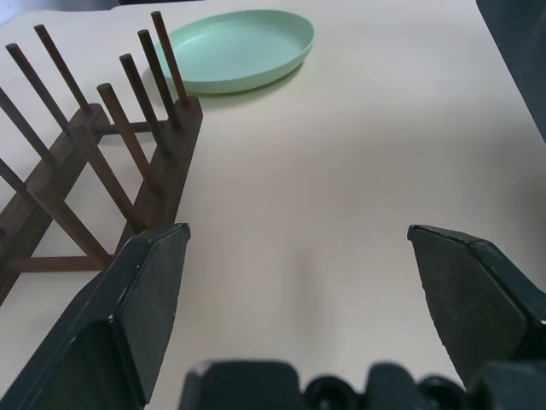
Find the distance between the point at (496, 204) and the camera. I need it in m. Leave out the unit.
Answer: 0.212
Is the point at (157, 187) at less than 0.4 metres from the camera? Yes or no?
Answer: Yes
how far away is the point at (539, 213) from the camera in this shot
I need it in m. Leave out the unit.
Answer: 0.204
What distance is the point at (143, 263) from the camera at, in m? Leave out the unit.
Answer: 0.071
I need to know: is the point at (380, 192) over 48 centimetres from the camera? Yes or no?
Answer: No
